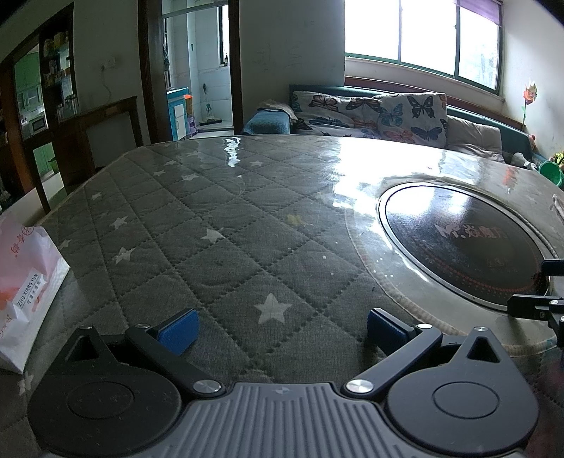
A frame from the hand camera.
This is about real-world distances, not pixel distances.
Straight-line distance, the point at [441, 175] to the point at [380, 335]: 365 mm.
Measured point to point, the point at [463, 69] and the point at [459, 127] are 1259 mm apart.
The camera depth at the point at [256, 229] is 237 mm.
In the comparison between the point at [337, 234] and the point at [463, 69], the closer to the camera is the point at [337, 234].
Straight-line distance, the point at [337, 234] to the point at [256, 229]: 73 mm.
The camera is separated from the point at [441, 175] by 368 mm.
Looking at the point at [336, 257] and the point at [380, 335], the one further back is the point at [336, 257].
